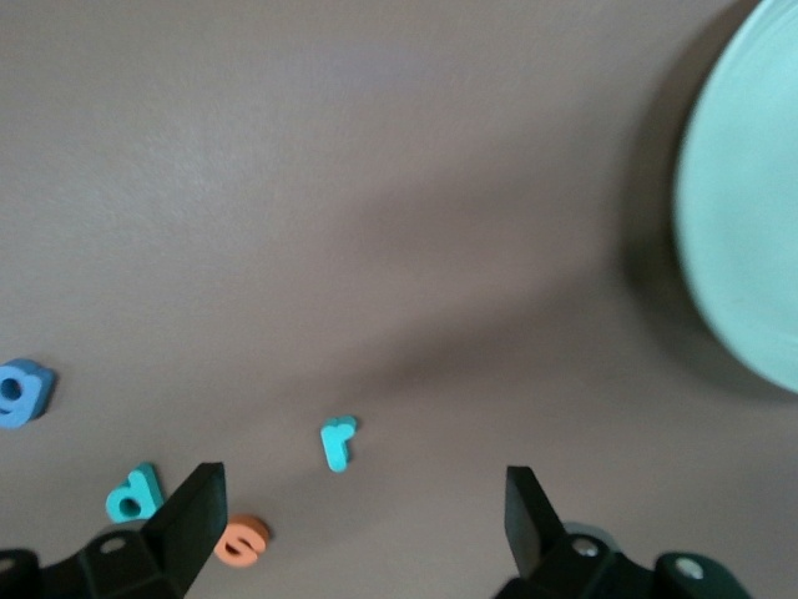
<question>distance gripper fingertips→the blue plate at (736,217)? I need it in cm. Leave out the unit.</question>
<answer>19</answer>
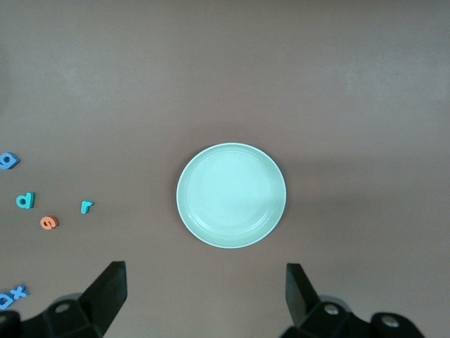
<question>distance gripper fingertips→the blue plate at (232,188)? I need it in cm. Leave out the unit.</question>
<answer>34</answer>
